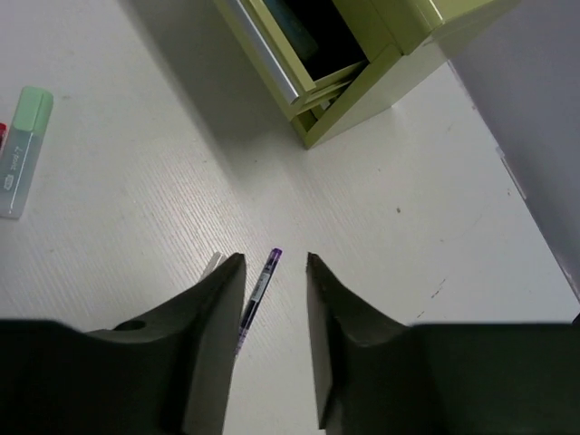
- How far must you still advance to be level with the green lid seen at column 34, row 103 in millimetres? Number only.
= 190
- In the approach direction, what's the distance between the fingertips and the pale green marker seen at column 21, row 149 in millimetres? Number only.
= 152
- how far in front of the tool tip is the blue marker seen at column 268, row 269, along the approach
Answer in millimetres. Number only.
= 109
